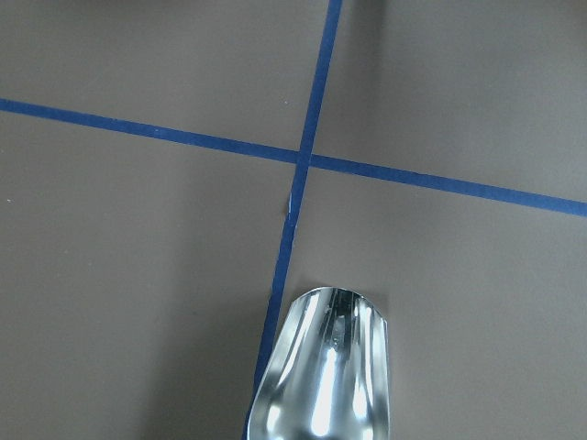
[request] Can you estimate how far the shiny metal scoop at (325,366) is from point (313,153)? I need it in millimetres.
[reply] 162 millimeters
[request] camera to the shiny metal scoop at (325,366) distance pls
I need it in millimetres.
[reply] 311 millimeters
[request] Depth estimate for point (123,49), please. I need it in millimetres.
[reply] 353 millimeters
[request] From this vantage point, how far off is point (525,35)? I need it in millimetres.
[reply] 320 millimeters
